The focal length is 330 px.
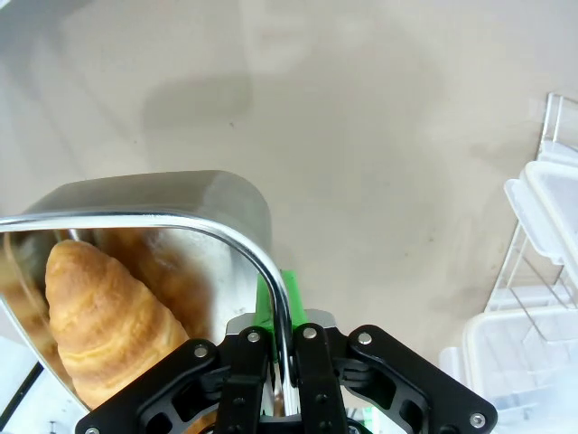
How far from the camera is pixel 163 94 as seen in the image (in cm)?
22.2

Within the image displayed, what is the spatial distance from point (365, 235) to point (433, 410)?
19.9 cm

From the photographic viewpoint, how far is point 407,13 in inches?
7.28

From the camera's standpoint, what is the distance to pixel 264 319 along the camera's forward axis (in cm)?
11.6

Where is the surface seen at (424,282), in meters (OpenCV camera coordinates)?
(0.121, 0.054, 0.283)

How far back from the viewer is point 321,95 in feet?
0.713

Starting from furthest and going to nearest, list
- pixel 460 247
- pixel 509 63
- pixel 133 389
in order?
pixel 460 247 > pixel 509 63 > pixel 133 389

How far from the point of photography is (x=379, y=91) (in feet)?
0.698

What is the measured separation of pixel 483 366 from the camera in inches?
9.13

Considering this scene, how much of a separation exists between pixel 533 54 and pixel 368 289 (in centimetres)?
25.0

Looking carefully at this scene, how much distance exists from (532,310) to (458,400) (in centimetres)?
29.5

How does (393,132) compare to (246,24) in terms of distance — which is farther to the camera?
(393,132)

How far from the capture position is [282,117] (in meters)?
0.227

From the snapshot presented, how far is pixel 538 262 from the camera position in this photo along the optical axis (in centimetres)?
26.6

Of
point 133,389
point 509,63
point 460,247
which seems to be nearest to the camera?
point 133,389

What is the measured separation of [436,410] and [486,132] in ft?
0.720

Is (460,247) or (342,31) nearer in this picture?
(342,31)

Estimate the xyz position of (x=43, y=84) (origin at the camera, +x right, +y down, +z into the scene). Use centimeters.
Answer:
(-23.0, -12.8, 22.1)

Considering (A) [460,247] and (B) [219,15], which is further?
(A) [460,247]

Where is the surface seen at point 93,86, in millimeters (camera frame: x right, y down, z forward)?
(-165, -113, 221)

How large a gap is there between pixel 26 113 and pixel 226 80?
0.216 m

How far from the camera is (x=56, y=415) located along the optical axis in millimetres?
594

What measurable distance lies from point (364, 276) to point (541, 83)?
0.747ft
